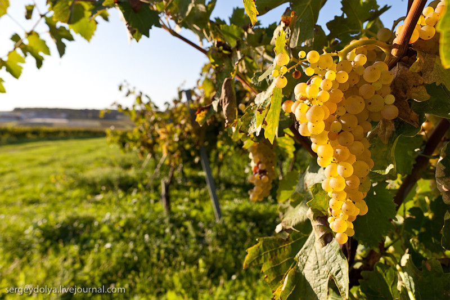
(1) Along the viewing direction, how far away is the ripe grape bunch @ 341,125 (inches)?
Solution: The picture puts the ripe grape bunch @ 341,125 at a depth of 13.2 inches.
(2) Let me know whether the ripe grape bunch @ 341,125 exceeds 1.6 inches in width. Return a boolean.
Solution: true
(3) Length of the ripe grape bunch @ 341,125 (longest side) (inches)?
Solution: The maximum extent of the ripe grape bunch @ 341,125 is roughly 7.1 inches.
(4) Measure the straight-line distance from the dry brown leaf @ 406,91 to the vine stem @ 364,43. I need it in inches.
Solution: The direct distance between the dry brown leaf @ 406,91 and the vine stem @ 364,43 works out to 2.4 inches.
